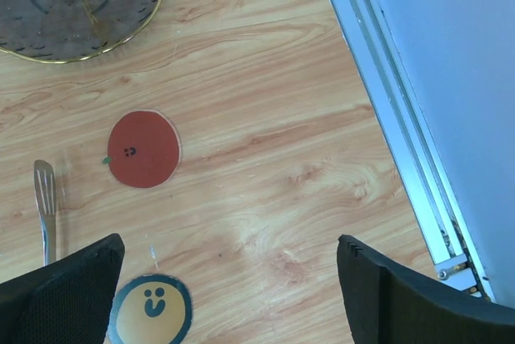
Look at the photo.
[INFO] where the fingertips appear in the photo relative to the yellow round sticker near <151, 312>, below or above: above
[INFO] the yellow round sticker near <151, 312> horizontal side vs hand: left
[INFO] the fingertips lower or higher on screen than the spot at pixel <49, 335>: higher
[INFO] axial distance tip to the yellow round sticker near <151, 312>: 6.7 centimetres
